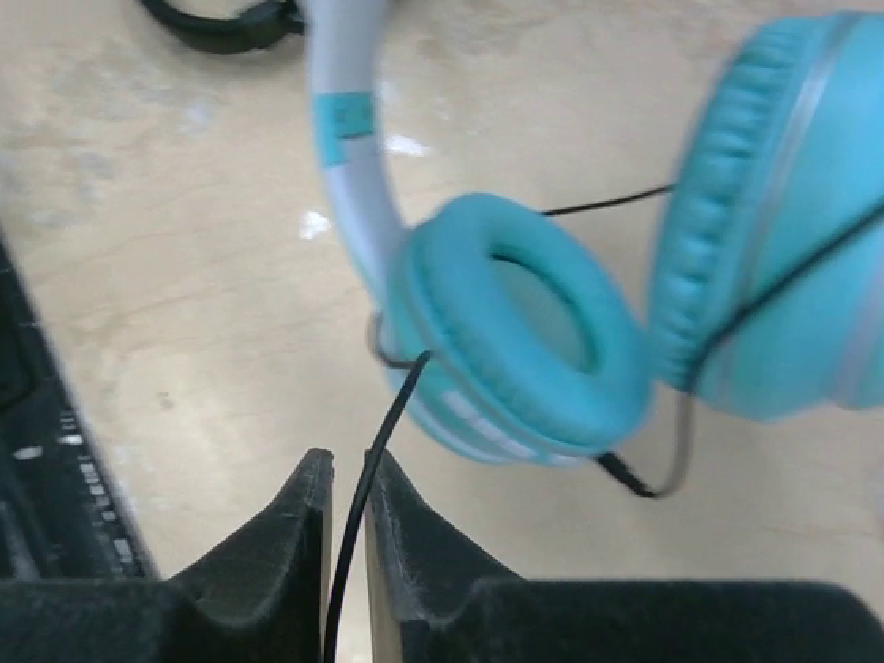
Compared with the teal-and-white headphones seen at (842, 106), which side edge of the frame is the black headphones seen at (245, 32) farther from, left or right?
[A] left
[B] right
B

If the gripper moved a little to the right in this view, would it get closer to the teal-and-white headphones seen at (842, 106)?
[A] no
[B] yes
B

